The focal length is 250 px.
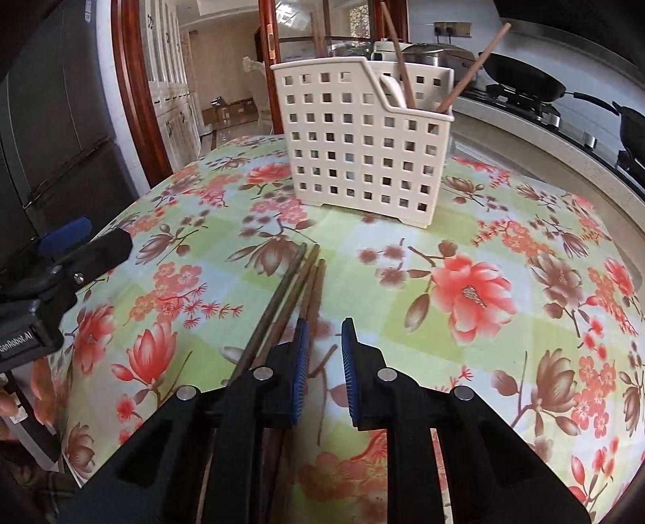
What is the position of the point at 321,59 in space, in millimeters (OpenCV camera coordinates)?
(-3, -158, 142)

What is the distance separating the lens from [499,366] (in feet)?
0.397

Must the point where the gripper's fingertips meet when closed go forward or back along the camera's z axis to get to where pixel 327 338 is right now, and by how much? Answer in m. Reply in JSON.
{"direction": "forward", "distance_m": 0.021}

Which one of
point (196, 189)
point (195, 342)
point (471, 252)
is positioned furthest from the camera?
point (196, 189)

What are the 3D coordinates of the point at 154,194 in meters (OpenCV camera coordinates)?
(-0.297, -0.125, 0.346)

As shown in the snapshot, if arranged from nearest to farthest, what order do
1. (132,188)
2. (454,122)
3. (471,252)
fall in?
(471,252) → (454,122) → (132,188)

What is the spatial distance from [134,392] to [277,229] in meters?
0.190

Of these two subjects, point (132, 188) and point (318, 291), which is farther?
point (132, 188)

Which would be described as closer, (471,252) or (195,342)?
(195,342)

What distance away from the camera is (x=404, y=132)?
0.533 feet

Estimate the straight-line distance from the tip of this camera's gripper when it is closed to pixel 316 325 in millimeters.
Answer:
28

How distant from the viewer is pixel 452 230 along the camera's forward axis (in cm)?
21.6

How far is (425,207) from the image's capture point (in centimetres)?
20.7

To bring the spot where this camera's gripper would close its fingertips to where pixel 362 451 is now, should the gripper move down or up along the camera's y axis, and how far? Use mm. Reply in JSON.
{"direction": "down", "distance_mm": 58}

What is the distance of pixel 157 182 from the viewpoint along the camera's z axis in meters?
1.100

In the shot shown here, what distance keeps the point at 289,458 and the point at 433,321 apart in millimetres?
122

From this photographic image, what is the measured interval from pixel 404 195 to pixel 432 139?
5.8 centimetres

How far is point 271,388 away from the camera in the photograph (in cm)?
7.2

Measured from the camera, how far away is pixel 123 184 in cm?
95.8

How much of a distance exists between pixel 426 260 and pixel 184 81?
3.536 meters

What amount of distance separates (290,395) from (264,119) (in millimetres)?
2692

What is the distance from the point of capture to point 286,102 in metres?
0.181

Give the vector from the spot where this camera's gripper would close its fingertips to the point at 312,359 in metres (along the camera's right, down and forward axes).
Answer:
(-0.008, 0.019, 0.012)

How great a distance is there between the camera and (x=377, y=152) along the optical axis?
0.605 ft

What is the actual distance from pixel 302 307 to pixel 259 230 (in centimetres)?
10.4

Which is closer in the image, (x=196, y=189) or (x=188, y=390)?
(x=188, y=390)

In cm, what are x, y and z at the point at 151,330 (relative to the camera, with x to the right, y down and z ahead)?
(-13.8, 5.1, 15.9)
